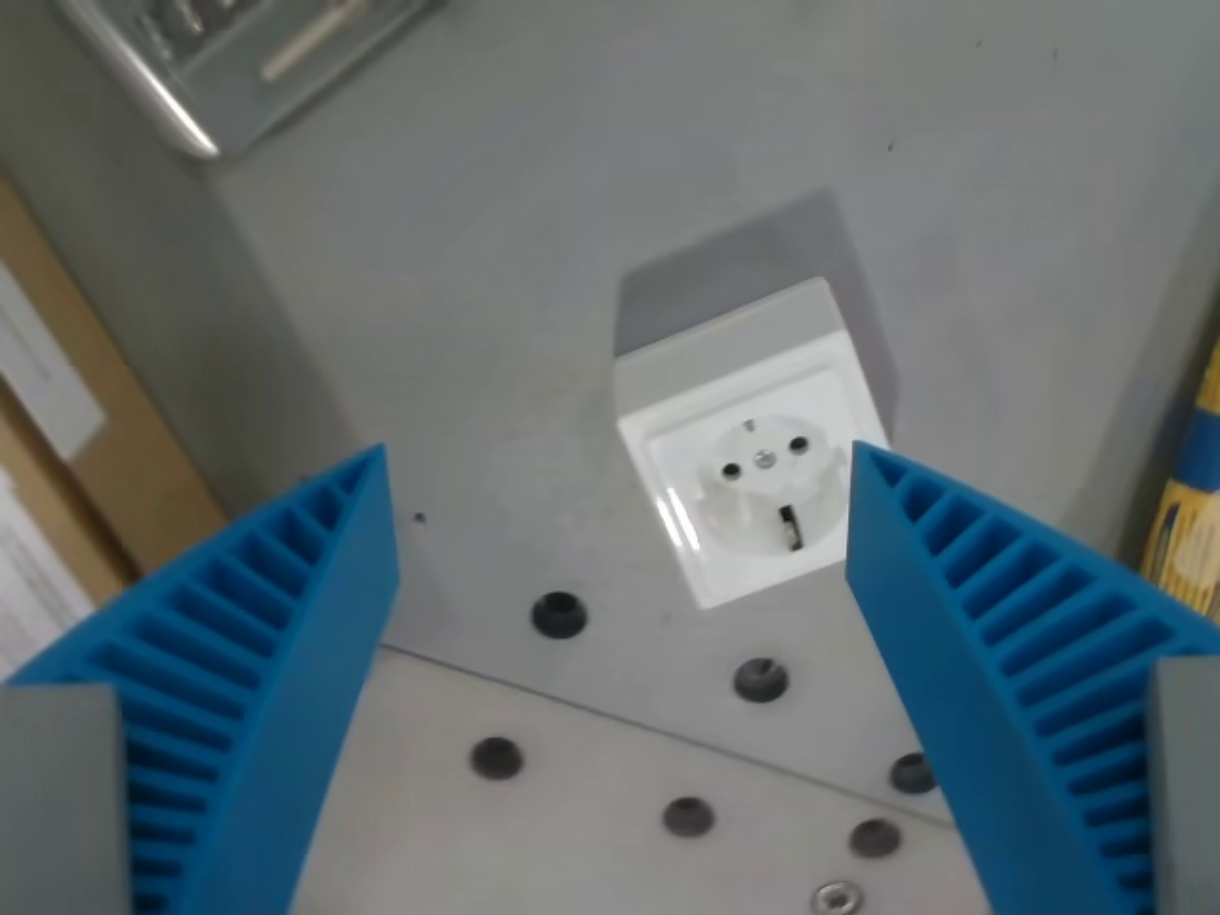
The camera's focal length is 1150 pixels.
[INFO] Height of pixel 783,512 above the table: 4 cm.
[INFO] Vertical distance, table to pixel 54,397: 5 cm.
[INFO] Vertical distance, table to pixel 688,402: 5 cm.
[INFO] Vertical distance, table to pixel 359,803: 0 cm.
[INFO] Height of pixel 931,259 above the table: 0 cm.
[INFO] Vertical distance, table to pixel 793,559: 4 cm.
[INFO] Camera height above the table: 31 cm.
